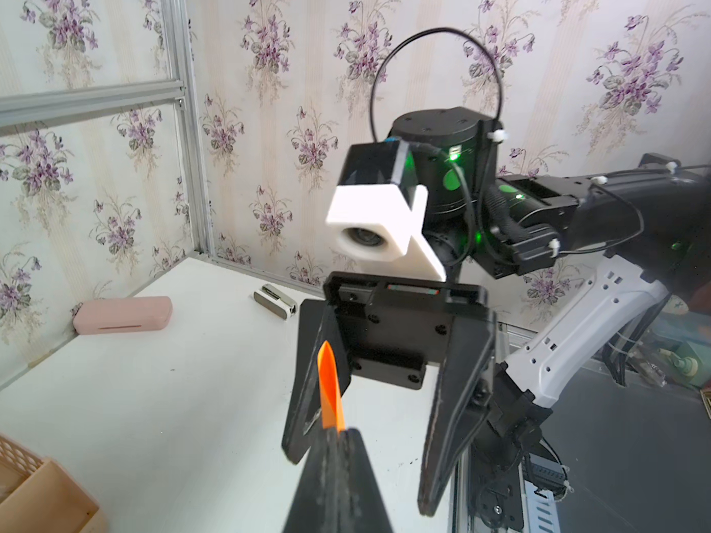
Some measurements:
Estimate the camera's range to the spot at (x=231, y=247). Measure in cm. 96.9 cm
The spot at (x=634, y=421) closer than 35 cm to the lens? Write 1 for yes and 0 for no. 0
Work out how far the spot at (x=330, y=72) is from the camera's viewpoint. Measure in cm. 68.6 cm
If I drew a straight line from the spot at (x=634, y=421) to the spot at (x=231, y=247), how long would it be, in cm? 96.3 cm
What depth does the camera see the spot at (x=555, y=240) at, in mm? 264 mm
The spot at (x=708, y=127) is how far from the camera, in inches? 21.9 in
